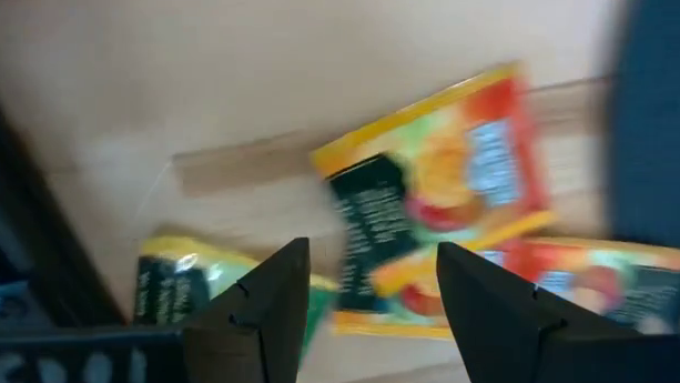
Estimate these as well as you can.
Question: Q: distance between the point at x=609, y=245 and the point at x=71, y=238?
[1] 217 millimeters [2] 101 millimeters
Answer: [1]

Question: Which of the two, the point at x=578, y=221 or the point at x=214, y=26, is further from the camera?
[1] the point at x=578, y=221 [2] the point at x=214, y=26
Answer: [1]

Question: How far does the point at x=71, y=238 lie from the point of view of this shot?
[1] 216 millimeters [2] 347 millimeters [3] 557 millimeters [4] 135 millimeters
Answer: [4]

Question: The point at x=64, y=8 from the point at x=117, y=242, distance?
[1] 48 millimeters [2] 80 millimeters
Answer: [2]

Question: Which sits closer to the camera, the point at x=64, y=8 or the point at x=609, y=245, in this frame?
[1] the point at x=609, y=245 [2] the point at x=64, y=8
Answer: [2]

Question: distance from the point at x=606, y=183 to the point at x=578, y=221?
Answer: 18 millimeters

Question: How far away does the point at x=606, y=183 sit from the point where this was shot?
[1] 287 millimeters [2] 140 millimeters
Answer: [2]

Question: If I'm looking through this camera, how far away is the point at x=117, y=242?
[1] 93 millimeters [2] 63 millimeters [3] 204 millimeters [4] 138 millimeters
Answer: [4]

